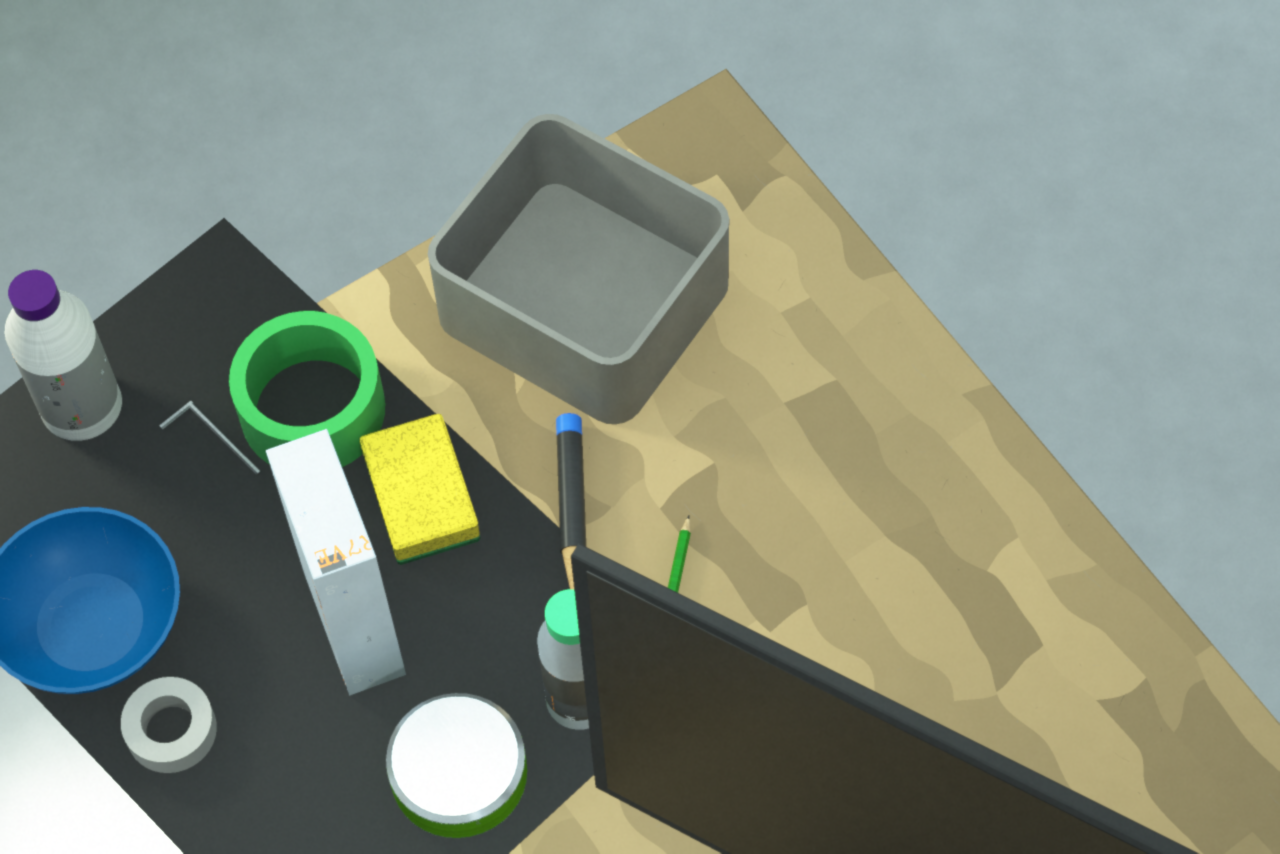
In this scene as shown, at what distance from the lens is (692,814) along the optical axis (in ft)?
5.12

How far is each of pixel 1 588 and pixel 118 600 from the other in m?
0.07

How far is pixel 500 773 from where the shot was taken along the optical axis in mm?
1672

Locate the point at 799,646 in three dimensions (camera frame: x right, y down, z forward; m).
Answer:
(0.101, 0.140, 1.745)

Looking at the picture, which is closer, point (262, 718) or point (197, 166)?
point (262, 718)

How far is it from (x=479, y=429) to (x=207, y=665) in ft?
0.78

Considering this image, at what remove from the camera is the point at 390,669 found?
172.6cm

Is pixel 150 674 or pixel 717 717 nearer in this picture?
pixel 717 717

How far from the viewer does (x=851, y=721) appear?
1.32 meters

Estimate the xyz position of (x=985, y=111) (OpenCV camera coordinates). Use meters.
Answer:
(0.338, -0.309, 2.689)

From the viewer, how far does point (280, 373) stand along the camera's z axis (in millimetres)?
1847

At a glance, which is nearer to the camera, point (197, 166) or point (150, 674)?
point (150, 674)

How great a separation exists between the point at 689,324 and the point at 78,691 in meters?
0.46

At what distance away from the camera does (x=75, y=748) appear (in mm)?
2400

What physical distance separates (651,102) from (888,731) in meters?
1.48

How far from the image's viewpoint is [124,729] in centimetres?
170.9

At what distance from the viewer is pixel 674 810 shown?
5.161 feet
